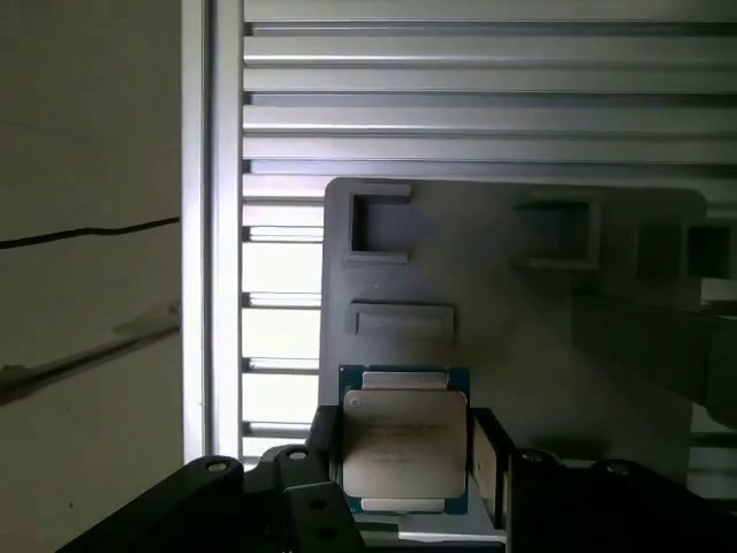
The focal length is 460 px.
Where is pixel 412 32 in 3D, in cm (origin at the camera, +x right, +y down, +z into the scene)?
(2.5, -14.4, 26.0)

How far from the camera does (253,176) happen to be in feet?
0.881

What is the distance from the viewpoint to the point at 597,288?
0.848ft

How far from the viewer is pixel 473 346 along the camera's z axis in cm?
26.2

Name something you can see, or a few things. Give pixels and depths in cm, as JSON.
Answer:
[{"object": "cpu", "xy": [403, 436], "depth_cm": 15.5}]

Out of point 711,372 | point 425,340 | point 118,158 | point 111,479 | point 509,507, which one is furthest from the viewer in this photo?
point 111,479

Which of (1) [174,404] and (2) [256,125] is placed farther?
(1) [174,404]

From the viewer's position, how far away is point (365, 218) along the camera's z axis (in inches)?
10.23

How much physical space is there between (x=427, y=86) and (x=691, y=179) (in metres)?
0.161

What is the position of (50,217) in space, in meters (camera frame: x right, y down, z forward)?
(-0.782, -0.159, 1.102)

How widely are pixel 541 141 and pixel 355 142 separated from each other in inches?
4.25

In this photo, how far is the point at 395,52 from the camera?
26.1 cm

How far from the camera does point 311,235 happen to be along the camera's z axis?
27.0 centimetres

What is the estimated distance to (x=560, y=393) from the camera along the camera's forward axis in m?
0.263

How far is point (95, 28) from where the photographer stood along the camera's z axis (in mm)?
1074

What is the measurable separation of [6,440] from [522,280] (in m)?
1.427

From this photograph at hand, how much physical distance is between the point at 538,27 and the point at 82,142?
3.816 ft

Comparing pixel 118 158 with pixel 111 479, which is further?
pixel 111 479
